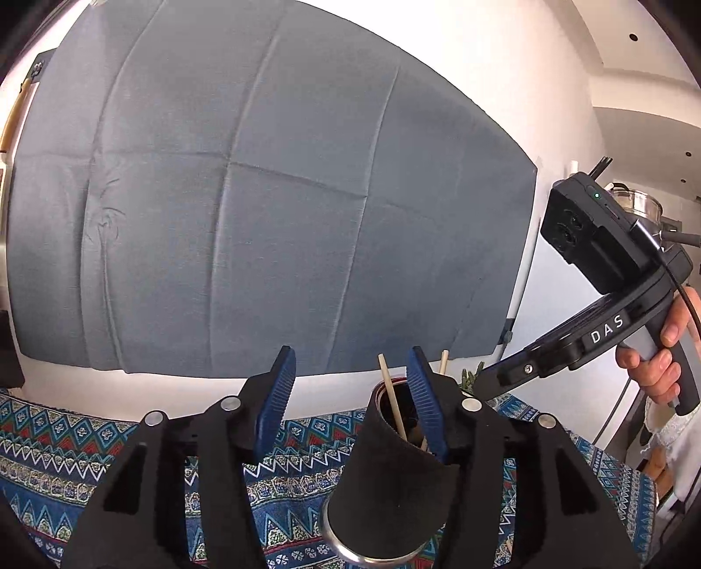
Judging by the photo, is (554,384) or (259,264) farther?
(554,384)

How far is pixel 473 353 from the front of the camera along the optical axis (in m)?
0.708

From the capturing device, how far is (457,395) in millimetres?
86

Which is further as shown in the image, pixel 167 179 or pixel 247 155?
pixel 247 155

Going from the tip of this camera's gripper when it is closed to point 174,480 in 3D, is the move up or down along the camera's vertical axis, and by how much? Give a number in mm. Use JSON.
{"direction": "down", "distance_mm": 21}

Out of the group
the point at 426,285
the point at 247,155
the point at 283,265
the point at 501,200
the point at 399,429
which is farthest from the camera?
the point at 501,200

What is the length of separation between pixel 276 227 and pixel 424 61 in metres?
0.427

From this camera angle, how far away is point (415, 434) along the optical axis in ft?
0.654

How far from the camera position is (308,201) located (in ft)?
1.171

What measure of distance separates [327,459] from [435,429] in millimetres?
267

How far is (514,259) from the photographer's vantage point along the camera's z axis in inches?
26.98

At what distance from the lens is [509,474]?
274 mm

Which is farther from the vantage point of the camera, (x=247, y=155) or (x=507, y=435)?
(x=247, y=155)

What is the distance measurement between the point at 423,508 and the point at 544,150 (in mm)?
1021

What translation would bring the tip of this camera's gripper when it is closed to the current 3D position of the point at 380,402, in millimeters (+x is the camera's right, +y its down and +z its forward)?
(23, 48, 48)

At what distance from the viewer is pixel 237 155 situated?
292 mm

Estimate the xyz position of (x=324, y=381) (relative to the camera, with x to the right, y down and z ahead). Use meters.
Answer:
(-0.045, 0.173, 0.465)

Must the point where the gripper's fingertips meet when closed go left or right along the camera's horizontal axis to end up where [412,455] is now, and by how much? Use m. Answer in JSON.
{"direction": "right", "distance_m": 0.035}

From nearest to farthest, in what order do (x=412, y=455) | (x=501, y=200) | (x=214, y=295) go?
1. (x=412, y=455)
2. (x=214, y=295)
3. (x=501, y=200)

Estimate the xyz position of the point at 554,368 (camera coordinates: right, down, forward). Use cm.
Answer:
(12.0, 4.9, 11.8)

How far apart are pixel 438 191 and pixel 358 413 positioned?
16.36 inches

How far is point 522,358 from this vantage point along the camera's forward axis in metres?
0.141

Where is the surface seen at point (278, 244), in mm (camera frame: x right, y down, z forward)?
(-96, -56, 354)

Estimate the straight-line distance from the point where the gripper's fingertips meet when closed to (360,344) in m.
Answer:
0.357

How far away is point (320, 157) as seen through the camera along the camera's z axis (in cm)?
34.7

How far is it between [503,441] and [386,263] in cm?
40.0

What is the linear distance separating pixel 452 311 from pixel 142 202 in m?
0.620
